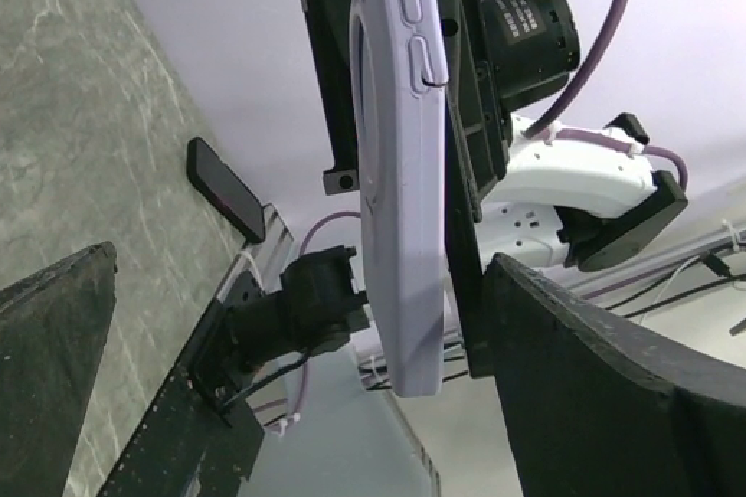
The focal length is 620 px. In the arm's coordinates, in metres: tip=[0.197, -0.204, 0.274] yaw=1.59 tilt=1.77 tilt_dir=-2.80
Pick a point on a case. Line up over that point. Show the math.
Case: at (403, 170)
Spot straight below the gripper: (297, 261)
Offset right in the image ≈ -0.008 m (measured in the arm's xy plane; from this camera angle, the point appears right of the landing spot)
Offset up in the image ≈ 0.001 m
Image right, in the arm's axes = (cos(yaw), sin(yaw)) = (cos(1.59), sin(1.59)) = (-0.019, 1.000)
Image up, in the arm's axes = (-sin(yaw), cos(yaw)) = (-1.000, -0.019)
Move = offset right * image right + offset up * image up = -0.008 * (-0.019, 1.000) + 0.001 * (-1.000, -0.019) = (-0.001, -0.008) m
New position = tip + move = (0.197, -0.204) + (-0.001, -0.008) = (0.196, -0.212) m
Length of the move = sqrt((-0.001)^2 + (-0.008)^2) = 0.008 m
Lined up before the move (within 0.02 m)? 0.008 < 0.02, so yes
